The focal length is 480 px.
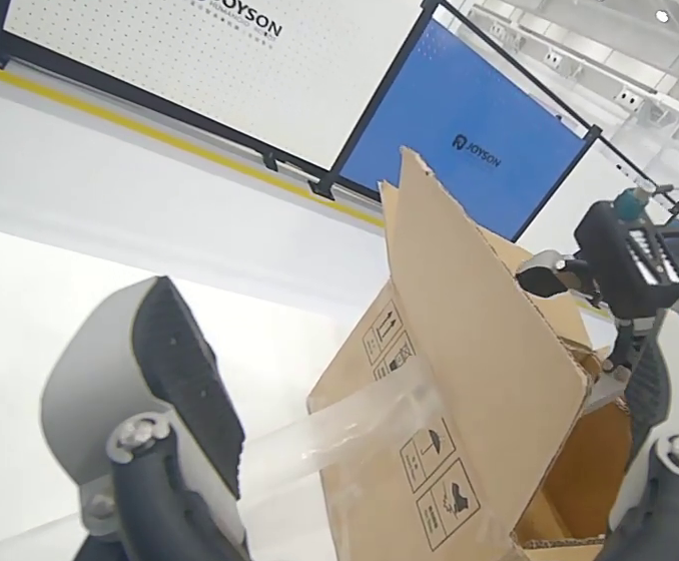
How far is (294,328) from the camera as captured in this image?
570 millimetres

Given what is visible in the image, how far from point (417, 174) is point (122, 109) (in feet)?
7.381

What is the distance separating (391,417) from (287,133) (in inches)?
90.63

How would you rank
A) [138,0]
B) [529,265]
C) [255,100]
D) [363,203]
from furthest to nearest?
[363,203]
[255,100]
[138,0]
[529,265]

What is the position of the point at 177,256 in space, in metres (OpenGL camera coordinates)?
(-0.514, 0.076, -1.630)

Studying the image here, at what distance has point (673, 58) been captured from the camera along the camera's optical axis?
792.5 cm

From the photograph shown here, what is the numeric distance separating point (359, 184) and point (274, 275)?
1.095 meters

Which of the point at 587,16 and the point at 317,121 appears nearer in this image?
the point at 317,121

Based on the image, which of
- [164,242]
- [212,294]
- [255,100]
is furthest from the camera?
[255,100]

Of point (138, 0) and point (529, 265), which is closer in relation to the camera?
point (529, 265)

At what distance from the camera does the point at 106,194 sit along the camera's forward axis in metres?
1.698

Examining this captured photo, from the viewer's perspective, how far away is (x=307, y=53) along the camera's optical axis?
222.5 centimetres

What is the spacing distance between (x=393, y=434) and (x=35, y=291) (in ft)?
1.087

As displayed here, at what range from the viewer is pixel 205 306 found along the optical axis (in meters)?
0.527

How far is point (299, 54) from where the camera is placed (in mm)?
2218

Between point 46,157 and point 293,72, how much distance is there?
3.577 ft

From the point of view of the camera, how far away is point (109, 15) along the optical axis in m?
1.983

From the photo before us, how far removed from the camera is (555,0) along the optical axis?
28.694ft

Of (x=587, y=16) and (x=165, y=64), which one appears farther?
(x=587, y=16)

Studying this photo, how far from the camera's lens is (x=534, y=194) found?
308.0cm

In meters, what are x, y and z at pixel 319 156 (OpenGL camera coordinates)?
(-0.095, 0.644, -2.543)

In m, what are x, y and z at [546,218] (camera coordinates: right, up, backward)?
(1.462, 0.443, -3.229)

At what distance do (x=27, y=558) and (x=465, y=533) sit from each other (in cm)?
24.6
